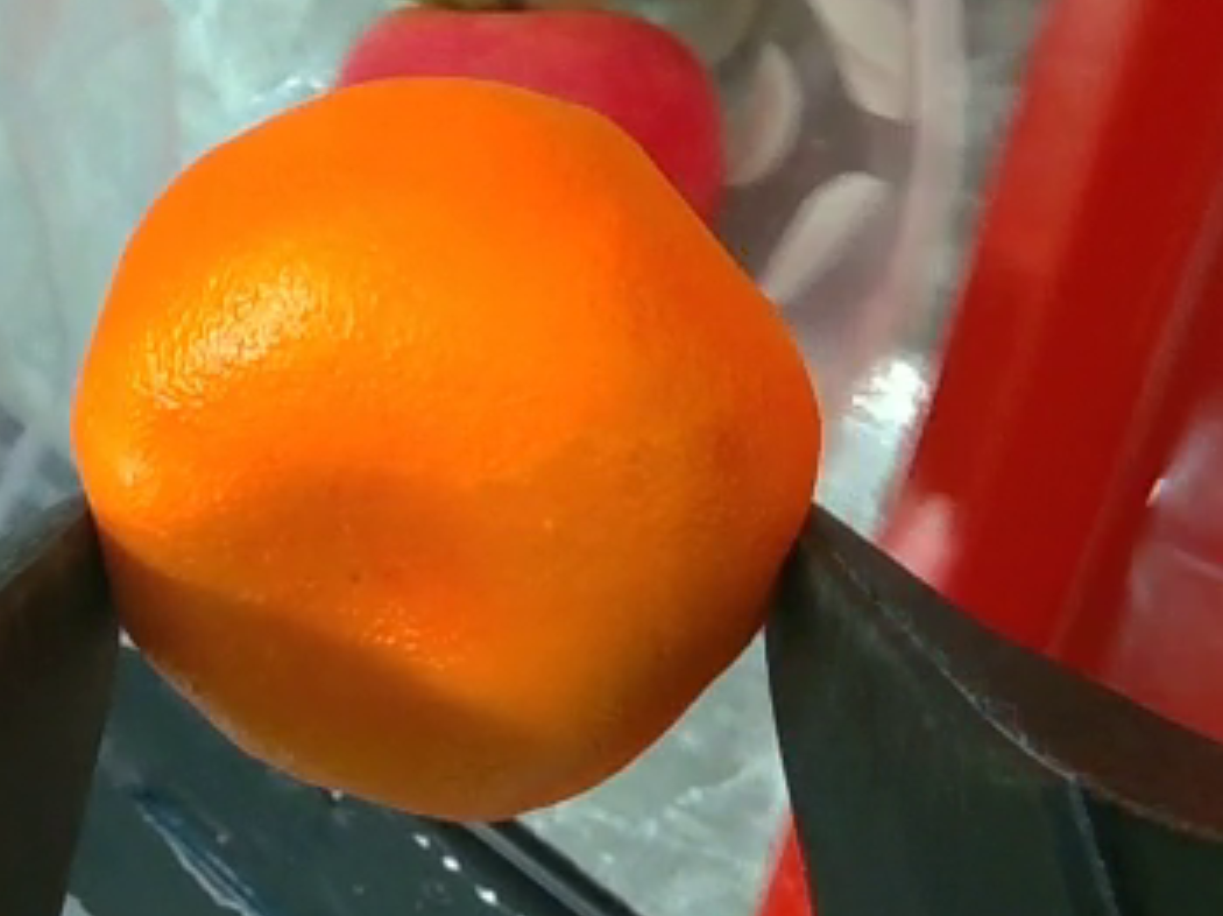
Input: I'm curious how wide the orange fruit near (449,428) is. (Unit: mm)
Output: about 67 mm
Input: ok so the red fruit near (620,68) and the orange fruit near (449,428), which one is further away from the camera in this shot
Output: the red fruit
